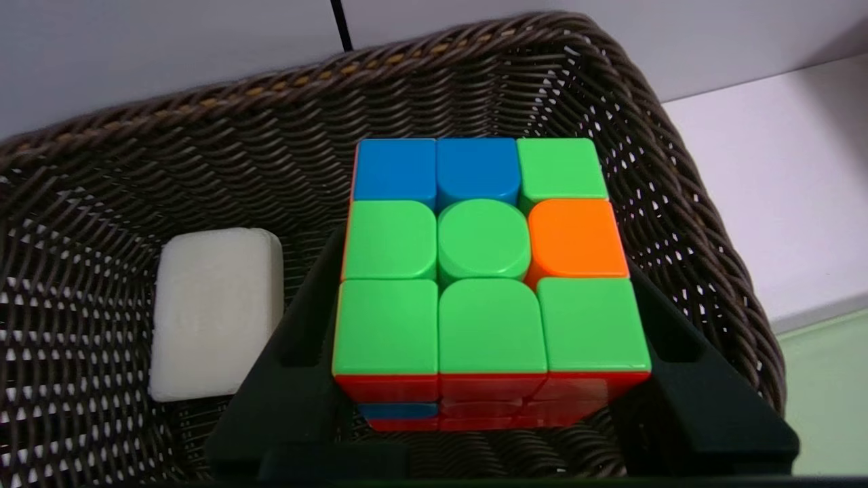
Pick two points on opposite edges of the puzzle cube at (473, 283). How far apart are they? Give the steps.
Physical span ≈ 5.7 cm
Endpoints: (341, 285), (629, 282)
Span in pixels = √((629 − 341)² + (285 − 282)²) = 288 px
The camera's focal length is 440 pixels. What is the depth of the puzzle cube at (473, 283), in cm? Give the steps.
Depth = focal length × physical span / span in pixels = 440 × 5.7 / 288 = 8.7 cm
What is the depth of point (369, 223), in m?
0.094
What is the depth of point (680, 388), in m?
0.077
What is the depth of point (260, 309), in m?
0.230
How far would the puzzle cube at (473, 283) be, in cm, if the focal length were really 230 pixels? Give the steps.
Depth = focal length × physical span / span in pixels = 230 × 5.7 / 288 = 4.6 cm
